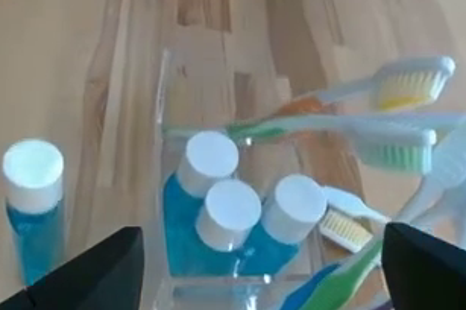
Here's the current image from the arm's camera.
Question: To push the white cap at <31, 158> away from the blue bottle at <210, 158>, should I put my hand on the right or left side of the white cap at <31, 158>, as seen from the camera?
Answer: right

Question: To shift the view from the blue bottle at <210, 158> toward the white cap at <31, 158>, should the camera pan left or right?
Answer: left

